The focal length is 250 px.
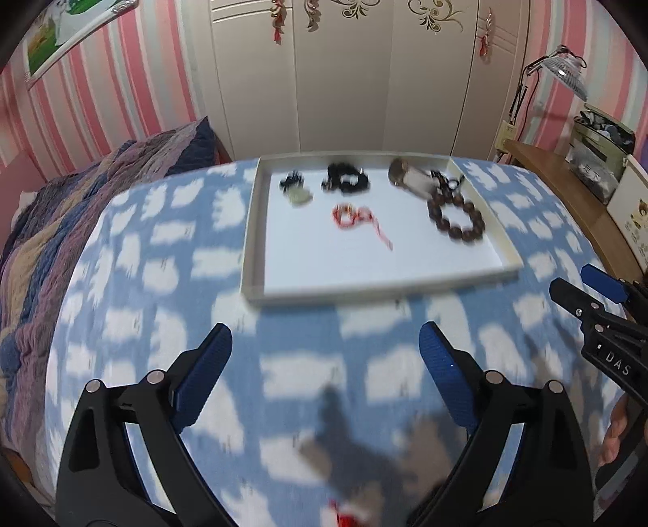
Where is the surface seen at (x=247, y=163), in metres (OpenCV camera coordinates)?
(-0.133, -0.167, 0.401)

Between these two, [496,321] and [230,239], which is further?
[230,239]

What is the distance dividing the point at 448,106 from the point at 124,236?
51.43 inches

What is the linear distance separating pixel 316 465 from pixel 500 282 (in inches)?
11.45

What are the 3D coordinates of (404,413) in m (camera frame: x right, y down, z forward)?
(0.071, 0.136, 0.180)

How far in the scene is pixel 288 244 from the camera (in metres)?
0.293

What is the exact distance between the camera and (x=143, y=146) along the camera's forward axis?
3.215 feet

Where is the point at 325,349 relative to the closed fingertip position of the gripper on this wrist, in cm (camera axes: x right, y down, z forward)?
(0.2, 4.9, 8.9)

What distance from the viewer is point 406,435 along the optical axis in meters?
0.168

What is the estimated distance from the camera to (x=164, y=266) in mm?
269

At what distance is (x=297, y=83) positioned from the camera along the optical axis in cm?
83.1

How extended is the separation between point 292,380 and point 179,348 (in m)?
0.119

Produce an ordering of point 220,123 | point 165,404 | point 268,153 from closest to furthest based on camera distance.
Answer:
point 165,404
point 220,123
point 268,153

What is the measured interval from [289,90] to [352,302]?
3.167 feet

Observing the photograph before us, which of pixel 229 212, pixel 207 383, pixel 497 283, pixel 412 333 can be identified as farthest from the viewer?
pixel 229 212

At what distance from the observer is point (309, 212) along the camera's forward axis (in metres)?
0.326

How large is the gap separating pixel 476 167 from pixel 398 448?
50.2 cm

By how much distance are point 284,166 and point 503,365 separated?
401 millimetres

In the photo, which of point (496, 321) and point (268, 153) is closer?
point (496, 321)

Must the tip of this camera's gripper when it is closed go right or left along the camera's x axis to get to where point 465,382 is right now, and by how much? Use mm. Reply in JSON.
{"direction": "right", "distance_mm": 48}

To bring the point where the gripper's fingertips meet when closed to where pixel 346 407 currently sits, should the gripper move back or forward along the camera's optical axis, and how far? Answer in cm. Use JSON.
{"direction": "forward", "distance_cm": 5.6}

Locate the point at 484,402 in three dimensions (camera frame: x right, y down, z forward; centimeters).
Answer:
(5.2, 4.6, 5.8)

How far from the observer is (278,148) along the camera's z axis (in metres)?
1.065

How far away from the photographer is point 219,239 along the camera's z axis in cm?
29.6

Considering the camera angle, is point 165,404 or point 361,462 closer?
point 165,404

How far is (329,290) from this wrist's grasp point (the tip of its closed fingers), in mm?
88

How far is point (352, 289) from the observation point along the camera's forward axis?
0.722 feet
